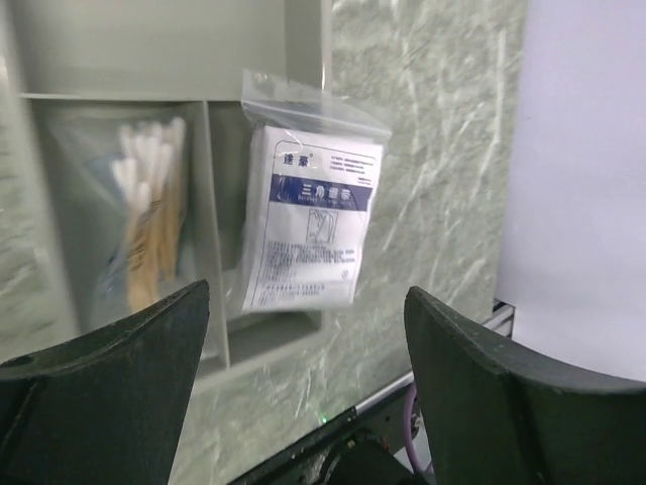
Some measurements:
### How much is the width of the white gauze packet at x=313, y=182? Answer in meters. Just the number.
0.066

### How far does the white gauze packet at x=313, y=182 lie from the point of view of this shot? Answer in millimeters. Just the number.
195

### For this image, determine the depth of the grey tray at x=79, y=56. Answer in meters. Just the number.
0.170

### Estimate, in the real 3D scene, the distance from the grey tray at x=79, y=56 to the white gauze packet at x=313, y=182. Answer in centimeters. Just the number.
11.7

